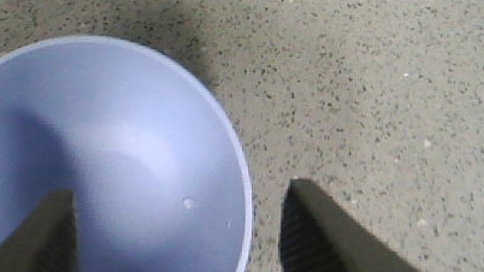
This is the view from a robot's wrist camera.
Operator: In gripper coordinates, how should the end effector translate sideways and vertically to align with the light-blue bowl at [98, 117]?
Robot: 0.040 m to the left, 0.056 m down
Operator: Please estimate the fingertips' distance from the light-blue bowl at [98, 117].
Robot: 0.183 m
